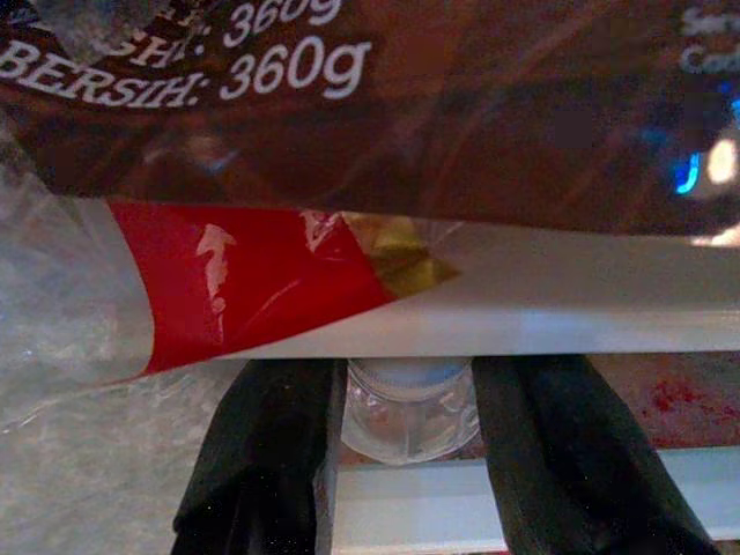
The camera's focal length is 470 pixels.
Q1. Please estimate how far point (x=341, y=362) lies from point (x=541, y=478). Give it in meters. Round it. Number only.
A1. 0.03

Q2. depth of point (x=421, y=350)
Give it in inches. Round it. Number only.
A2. 3

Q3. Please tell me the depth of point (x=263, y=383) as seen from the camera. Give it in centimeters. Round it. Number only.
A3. 6

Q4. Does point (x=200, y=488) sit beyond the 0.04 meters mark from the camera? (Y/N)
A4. Y.

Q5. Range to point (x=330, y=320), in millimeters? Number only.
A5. 63

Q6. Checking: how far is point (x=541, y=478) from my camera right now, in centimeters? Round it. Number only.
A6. 6

